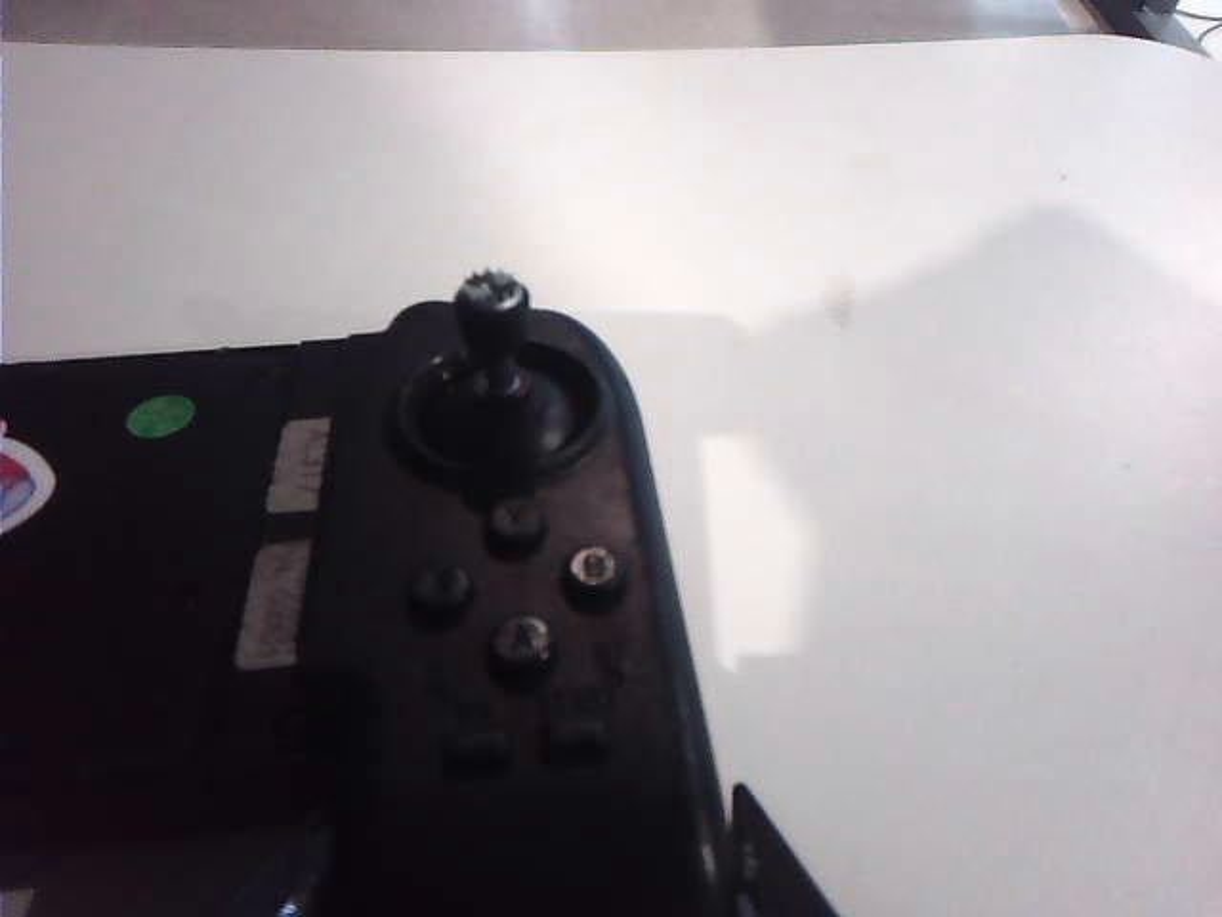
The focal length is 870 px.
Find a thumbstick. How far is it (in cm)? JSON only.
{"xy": [489, 304], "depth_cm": 10.6}
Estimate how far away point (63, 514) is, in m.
0.12
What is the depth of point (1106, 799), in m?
0.14
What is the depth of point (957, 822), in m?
0.13
